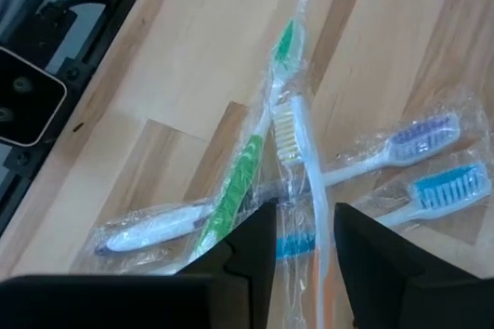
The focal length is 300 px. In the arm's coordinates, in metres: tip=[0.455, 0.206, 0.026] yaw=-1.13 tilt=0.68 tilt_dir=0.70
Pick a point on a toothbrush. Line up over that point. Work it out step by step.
Toothbrush: at (450, 190)
Going straight down, the gripper lands at: (313, 220)
Gap right in the image ≈ 0.057 m
Gap up in the image ≈ 0.011 m
Image right, in the arm's axes = (cos(yaw), sin(yaw)) = (cos(-1.13), sin(-1.13)) = (0.427, -0.904)
Image up, in the arm's axes = (-sin(yaw), cos(yaw)) = (0.904, 0.427)
Move = gap right × image right + gap up × image up = 0.057 × (0.427, -0.904) + 0.011 × (0.904, 0.427) = (0.034, -0.047) m
Goal = tip + move = (0.455, 0.206) + (0.034, -0.047) = (0.489, 0.159) m
Length of the move = √(0.034² + (-0.047)²) = 0.058 m
Already lined up (within 0.02 m)? 0.058 ≥ 0.02, so no
